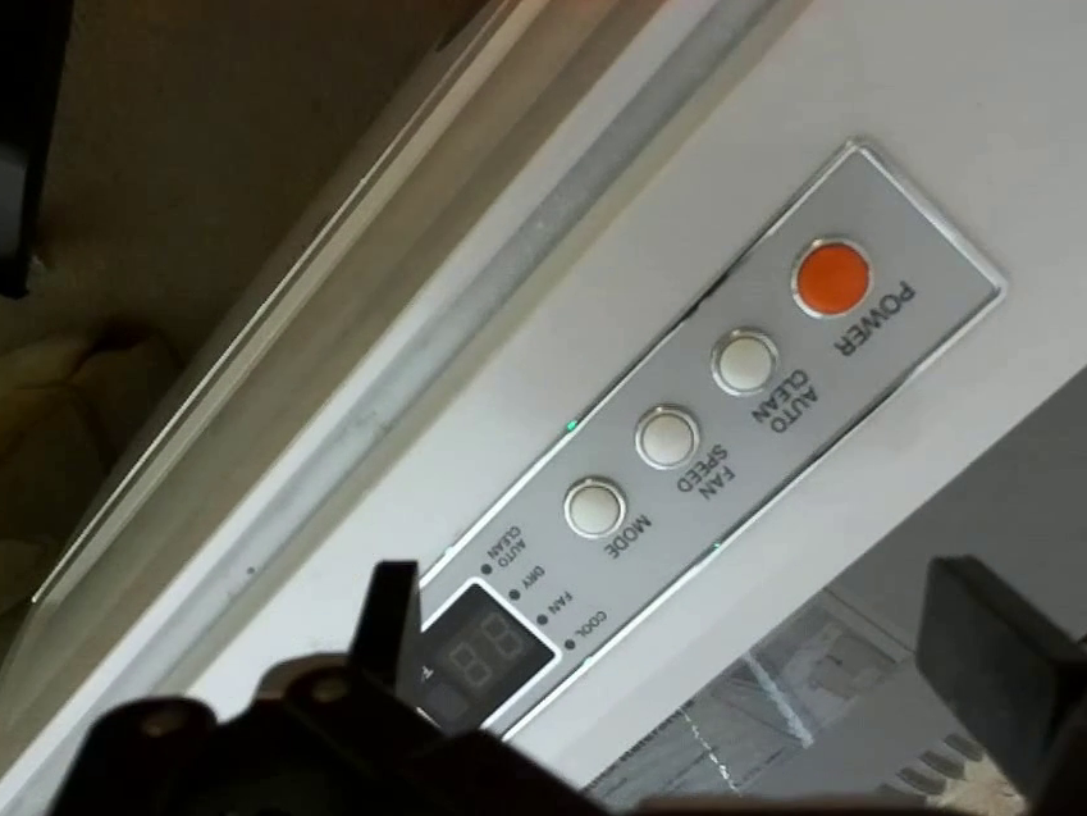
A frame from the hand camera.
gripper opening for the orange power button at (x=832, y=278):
17 millimetres.
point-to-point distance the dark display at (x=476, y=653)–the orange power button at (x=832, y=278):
130 millimetres.
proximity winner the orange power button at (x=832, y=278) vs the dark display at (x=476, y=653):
The orange power button.
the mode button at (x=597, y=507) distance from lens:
235 millimetres.
